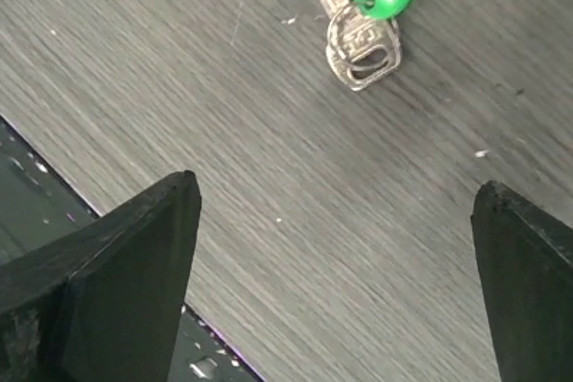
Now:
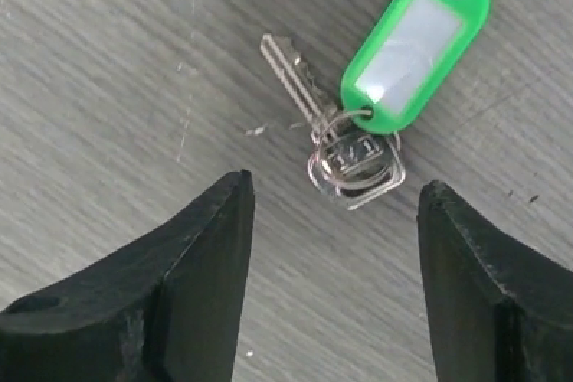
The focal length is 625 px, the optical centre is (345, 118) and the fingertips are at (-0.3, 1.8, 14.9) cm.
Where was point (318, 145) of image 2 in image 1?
[334, 34]
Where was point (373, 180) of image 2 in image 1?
[376, 65]
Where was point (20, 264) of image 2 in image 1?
[120, 124]
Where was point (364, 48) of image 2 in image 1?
out of view
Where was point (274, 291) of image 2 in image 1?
[299, 164]
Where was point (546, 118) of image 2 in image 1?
[528, 16]
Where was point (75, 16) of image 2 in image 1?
out of view
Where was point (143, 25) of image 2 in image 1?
out of view
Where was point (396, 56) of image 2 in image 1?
out of view
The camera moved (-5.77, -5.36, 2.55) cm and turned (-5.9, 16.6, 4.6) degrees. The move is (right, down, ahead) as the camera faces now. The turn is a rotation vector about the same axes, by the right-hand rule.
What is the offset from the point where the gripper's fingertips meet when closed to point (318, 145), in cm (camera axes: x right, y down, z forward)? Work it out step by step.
In image 1: (334, 34)
Lens distortion: small
Corrected for the turn = (334, 34) rotated by (5.9, -16.6, -4.6) degrees = (134, -30)
Shift in x = 134 - 318 = -184 px
Pixels from centre = 134 - 345 = -211 px
Depth = (focal length * move right - pixels from centre * move ahead) / shift = (625 * (-5.77) - (-211) * 2.55) / (-184) = (-3606.25 - (-538.05)) / (-184) = -3068.2 / (-184) = 16.7 cm
Right of the camera = (x - centre x) * depth / focal length = (318 - 345) * 16.7 / 625 = -0.7 cm
Down from the camera = (y - centre y) * depth / focal length = (145 - 118) * 16.7 / 625 = 0.7 cm
From the fingertips = (right, down, depth) - fingertips = (-0.7, 0.7, 16.7) - (-0.3, 1.8, 14.9) = (-0.4, -1.1, 1.8) cm
Would closing now pinch that exact spot? no
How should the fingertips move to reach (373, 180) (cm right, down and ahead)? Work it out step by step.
In image 1: (376, 65)
Lens distortion: small
Corrected for the turn = (376, 65) rotated by (5.9, -16.6, -4.6) degrees = (184, 2)
Shift in x = 184 - 373 = -189 px
Pixels from centre = 184 - 345 = -161 px
Depth = (focal length * move right - pixels from centre * move ahead) / shift = (625 * (-5.77) - (-161) * 2.55) / (-189) = (-3606.25 - (-410.55)) / (-189) = -3195.7 / (-189) = 16.9 cm
Right of the camera = (x - centre x) * depth / focal length = (373 - 345) * 16.9 / 625 = 0.8 cm
Down from the camera = (y - centre y) * depth / focal length = (180 - 118) * 16.9 / 625 = 1.7 cm
From the fingertips = (right, down, depth) - fingertips = (0.8, 1.7, 16.9) - (-0.3, 1.8, 14.9) = (1.1, -0.1, 2.0) cm
Would closing now pinch that exact spot? maybe
